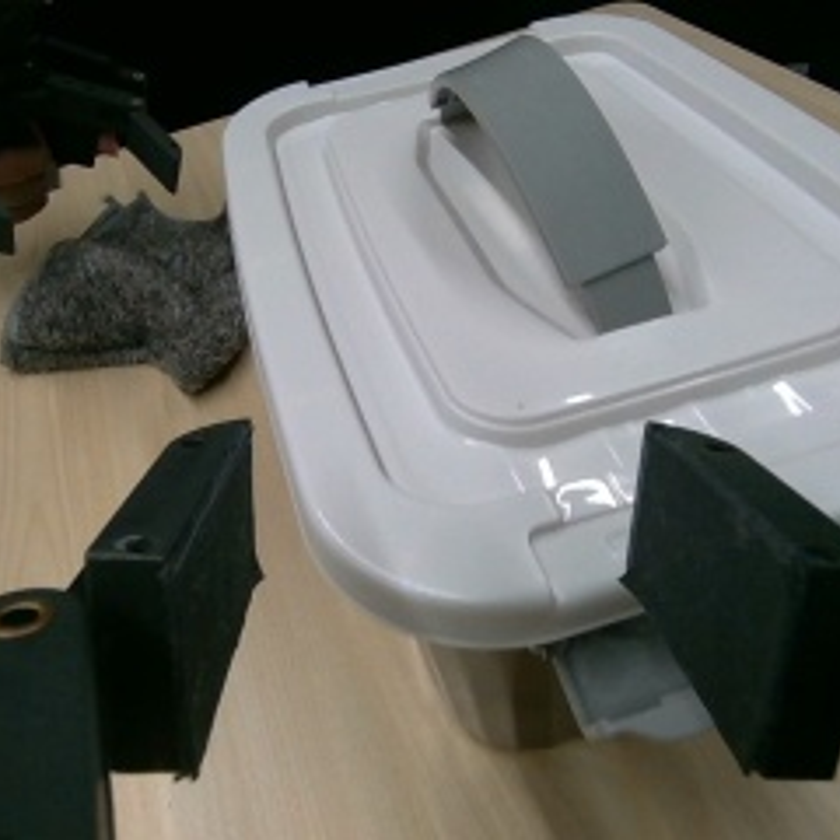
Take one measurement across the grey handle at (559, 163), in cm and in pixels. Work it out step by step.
Real size: about 7.6 cm
Endpoints: (481, 60), (671, 311)
Size in the image = sqrt((671 - 481)^2 + (311 - 60)^2) = 315 px
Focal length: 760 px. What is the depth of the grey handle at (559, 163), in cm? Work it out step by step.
Distance from the camera = focal length * real size / size in the image = 760 * 7.6 / 315 = 18.3 cm
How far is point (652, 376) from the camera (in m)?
0.159
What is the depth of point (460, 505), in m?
0.142
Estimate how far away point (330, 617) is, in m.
0.282
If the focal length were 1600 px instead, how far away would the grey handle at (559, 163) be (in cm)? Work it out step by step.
Distance from the camera = focal length * real size / size in the image = 1600 * 7.6 / 315 = 38.6 cm
